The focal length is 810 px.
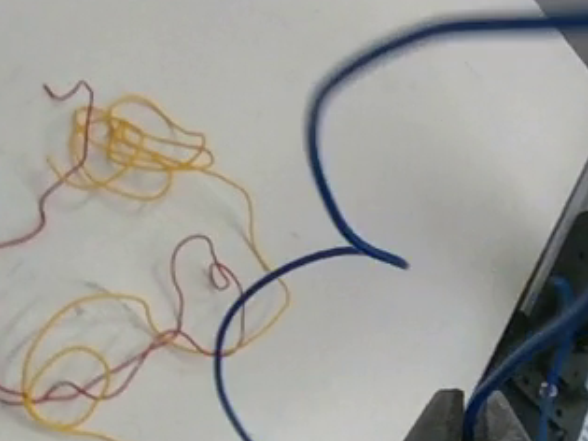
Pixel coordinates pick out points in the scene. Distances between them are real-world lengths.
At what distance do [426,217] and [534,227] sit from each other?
115mm

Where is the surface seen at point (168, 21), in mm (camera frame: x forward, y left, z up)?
(526, 70, 117)

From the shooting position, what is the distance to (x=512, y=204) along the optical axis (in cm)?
63.4

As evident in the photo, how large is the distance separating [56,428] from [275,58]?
27.0 cm

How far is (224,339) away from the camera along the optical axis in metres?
0.474

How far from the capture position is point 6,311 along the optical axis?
42.4 centimetres

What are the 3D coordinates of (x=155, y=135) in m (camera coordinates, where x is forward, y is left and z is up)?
(0.497, 0.074, 0.047)

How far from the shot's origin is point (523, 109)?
2.225ft

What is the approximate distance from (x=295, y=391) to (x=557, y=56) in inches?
16.74

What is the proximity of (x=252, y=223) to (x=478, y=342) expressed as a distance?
0.608 ft

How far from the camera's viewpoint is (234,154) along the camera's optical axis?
51.8 centimetres

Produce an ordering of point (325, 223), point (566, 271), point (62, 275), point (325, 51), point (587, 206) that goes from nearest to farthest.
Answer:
point (62, 275) → point (325, 223) → point (325, 51) → point (566, 271) → point (587, 206)

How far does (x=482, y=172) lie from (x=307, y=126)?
6.16 inches

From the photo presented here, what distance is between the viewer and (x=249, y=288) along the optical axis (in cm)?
49.1

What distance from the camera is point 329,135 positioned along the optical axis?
560 mm

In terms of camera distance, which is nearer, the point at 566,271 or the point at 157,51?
the point at 157,51

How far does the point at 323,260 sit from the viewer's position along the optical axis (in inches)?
20.64

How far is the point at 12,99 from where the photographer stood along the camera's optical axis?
46.2 centimetres

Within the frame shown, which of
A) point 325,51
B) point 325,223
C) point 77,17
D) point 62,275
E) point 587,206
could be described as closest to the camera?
point 62,275

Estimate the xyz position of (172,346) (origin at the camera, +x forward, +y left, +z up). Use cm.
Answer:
(45.8, 6.3, -6.9)

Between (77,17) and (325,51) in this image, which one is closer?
(77,17)

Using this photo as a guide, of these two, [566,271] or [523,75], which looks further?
[523,75]

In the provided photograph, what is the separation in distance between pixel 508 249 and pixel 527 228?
3.1 cm
